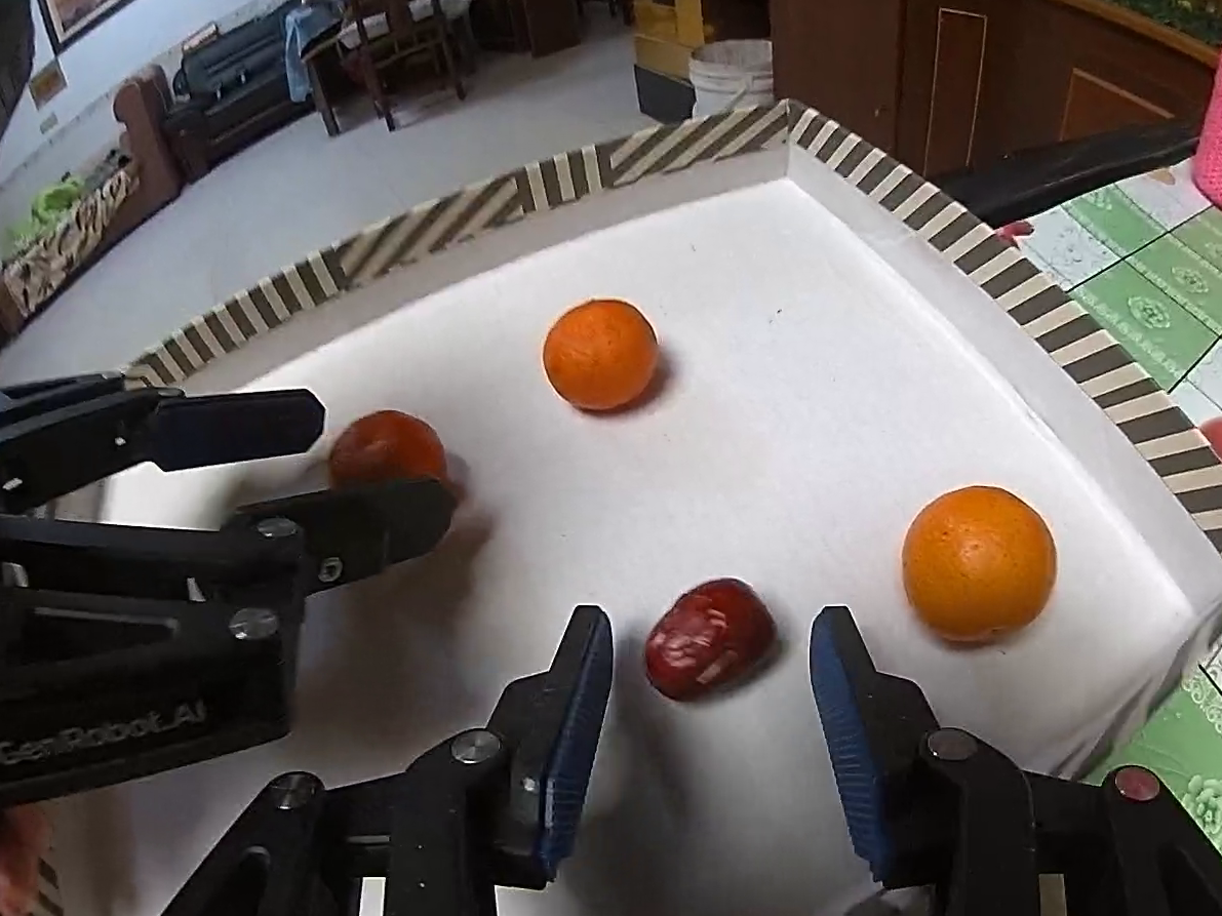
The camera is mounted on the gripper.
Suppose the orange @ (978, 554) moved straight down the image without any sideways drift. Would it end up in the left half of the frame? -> no
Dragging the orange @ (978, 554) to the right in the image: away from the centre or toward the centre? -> away from the centre
